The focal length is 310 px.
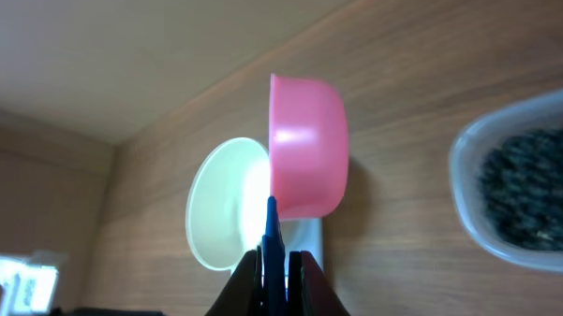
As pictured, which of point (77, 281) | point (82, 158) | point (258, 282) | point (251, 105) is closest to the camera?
point (258, 282)

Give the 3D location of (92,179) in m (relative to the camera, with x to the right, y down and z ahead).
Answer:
(-0.605, 0.070, 0.963)

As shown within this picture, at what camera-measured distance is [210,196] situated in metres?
0.452

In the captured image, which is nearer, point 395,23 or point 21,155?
point 395,23

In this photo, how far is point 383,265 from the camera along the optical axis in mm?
333

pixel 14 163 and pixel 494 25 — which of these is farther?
pixel 14 163

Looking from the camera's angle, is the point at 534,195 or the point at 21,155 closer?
the point at 534,195

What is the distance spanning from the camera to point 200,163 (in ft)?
2.123

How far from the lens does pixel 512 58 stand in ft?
1.007

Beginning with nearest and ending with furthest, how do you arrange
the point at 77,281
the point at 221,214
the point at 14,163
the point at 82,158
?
the point at 221,214 < the point at 14,163 < the point at 77,281 < the point at 82,158

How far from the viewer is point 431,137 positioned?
339 mm

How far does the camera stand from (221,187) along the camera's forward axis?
45.7 cm

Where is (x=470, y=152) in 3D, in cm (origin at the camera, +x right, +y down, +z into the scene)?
(15.8, -0.4, 25.2)

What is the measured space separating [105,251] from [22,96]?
463 mm

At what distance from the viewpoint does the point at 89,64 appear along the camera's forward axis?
0.647 metres

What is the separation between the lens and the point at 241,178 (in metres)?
0.455

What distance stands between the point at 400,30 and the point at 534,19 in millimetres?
145

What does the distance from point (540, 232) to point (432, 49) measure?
0.242 meters

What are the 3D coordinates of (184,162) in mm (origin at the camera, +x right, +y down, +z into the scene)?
(-223, 9, 696)

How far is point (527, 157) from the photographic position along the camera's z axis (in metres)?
0.232

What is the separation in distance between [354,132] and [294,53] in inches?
8.58

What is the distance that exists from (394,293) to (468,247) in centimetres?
8.8

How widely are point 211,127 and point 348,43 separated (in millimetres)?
340
